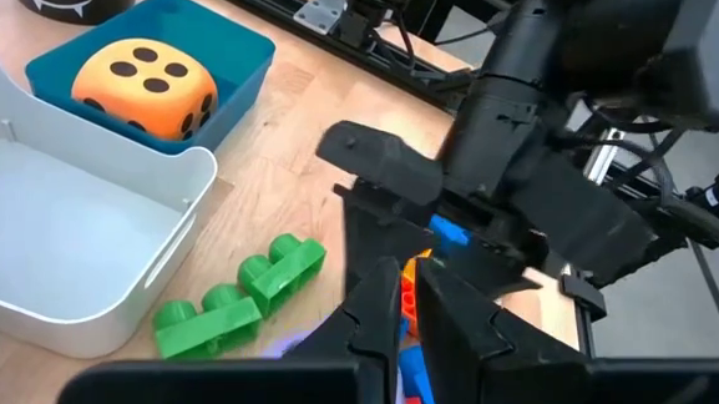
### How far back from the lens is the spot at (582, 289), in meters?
0.445 meters

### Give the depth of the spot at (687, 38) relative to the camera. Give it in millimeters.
126 millimeters

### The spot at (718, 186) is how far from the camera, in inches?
23.2 inches

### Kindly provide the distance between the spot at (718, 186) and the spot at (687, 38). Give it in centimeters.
63.5 centimeters

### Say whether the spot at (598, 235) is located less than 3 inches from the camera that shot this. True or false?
false

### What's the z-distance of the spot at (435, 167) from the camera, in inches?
7.1 inches

